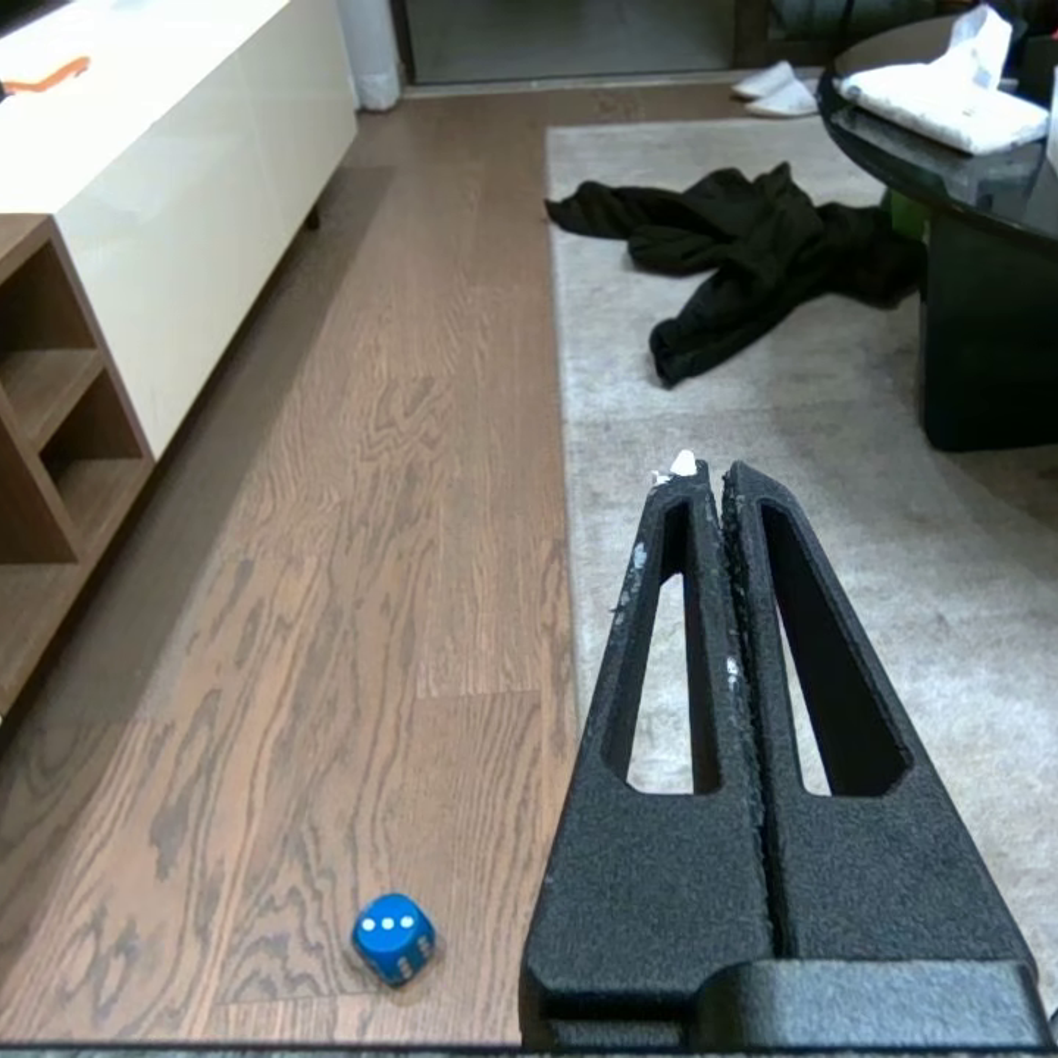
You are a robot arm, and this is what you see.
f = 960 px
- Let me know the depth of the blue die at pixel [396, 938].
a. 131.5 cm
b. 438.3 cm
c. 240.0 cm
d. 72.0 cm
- d
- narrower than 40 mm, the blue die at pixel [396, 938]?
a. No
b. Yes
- a
